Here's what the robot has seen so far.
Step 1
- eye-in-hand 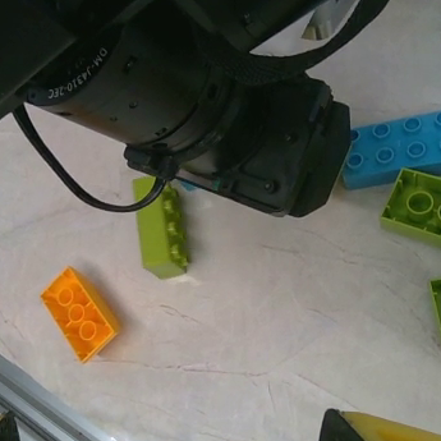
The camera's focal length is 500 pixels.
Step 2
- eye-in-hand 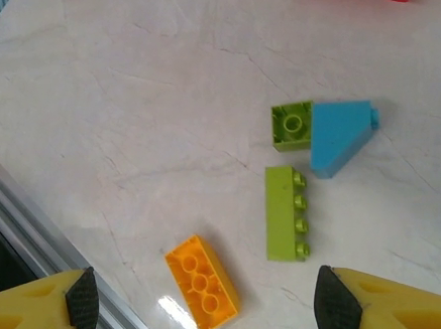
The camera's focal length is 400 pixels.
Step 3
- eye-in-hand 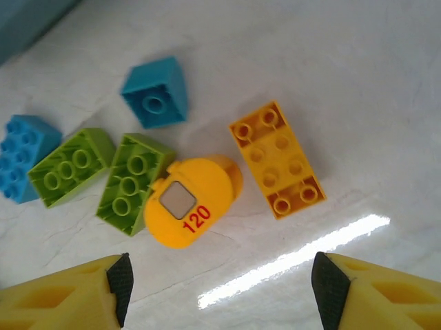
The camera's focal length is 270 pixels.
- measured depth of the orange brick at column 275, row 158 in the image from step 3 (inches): 6.0
